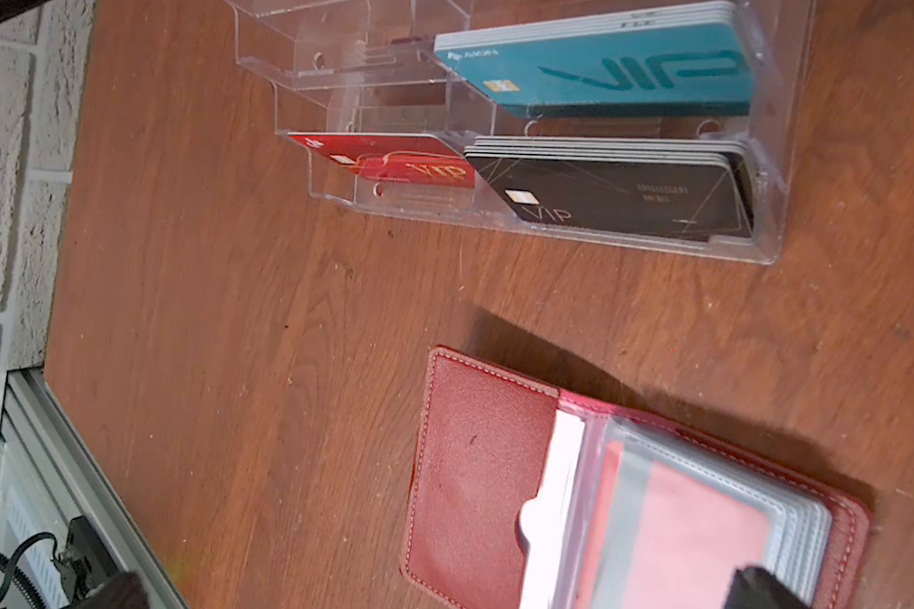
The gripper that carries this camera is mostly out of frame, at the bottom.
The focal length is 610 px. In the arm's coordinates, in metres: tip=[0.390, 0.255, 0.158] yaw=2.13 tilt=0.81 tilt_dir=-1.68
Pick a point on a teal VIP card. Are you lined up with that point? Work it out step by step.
Teal VIP card: at (637, 62)
Where the gripper would land if it went straight down: (704, 411)
Gap right in the picture ≈ 0.001 m
Gap up in the picture ≈ 0.100 m
Picture right, in the arm's axes = (cos(yaw), sin(yaw)) = (cos(2.13), sin(2.13)) = (-0.531, 0.848)
Picture up, in the arm's axes = (-sin(yaw), cos(yaw)) = (-0.848, -0.531)
Move = gap right * picture right + gap up * picture up = 0.001 * (-0.531, 0.848) + 0.100 * (-0.848, -0.531) = (-0.085, -0.052) m
Target = tip + move = (0.390, 0.255) + (-0.085, -0.052) = (0.305, 0.203) m
Distance to move = sqrt((-0.085)^2 + (-0.052)^2) = 0.100 m
Lined up (within 0.02 m)? 0.100 >= 0.02, so no
